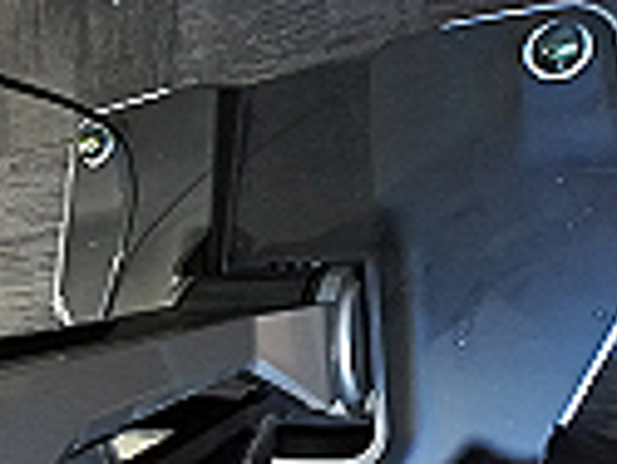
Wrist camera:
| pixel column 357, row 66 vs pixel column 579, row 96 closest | pixel column 579, row 96 |
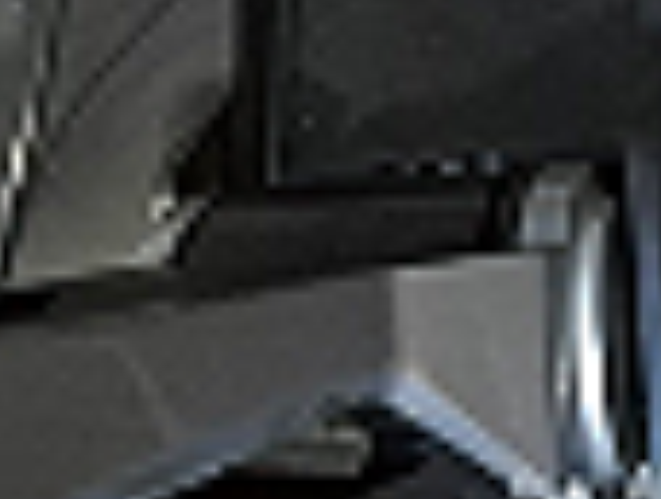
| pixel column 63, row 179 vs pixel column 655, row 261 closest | pixel column 655, row 261 |
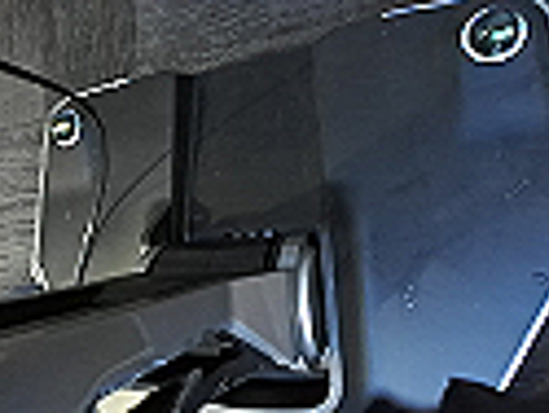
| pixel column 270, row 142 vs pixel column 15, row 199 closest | pixel column 270, row 142 |
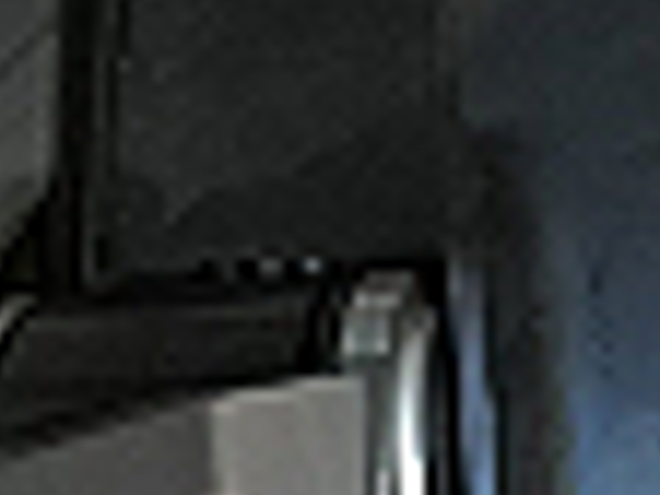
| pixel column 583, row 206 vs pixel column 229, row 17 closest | pixel column 583, row 206 |
